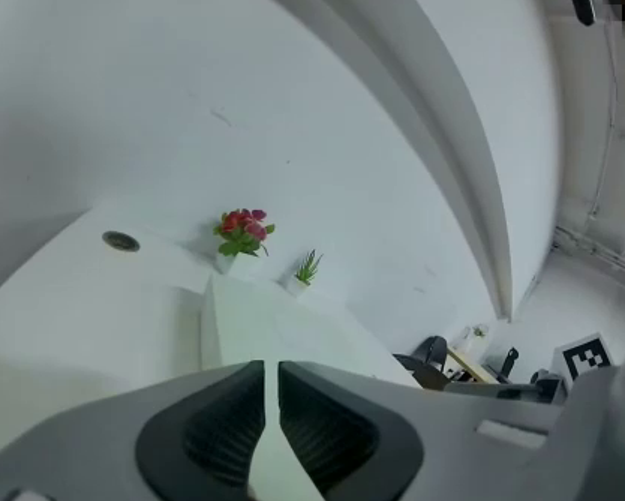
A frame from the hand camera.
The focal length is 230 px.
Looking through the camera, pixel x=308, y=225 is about 62 centimetres away.
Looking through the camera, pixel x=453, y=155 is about 86 centimetres away.
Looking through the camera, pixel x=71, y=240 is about 23 centimetres away.
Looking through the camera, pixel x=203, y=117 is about 39 centimetres away.
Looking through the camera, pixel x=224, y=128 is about 42 centimetres away.
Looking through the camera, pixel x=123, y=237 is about 34 centimetres away.
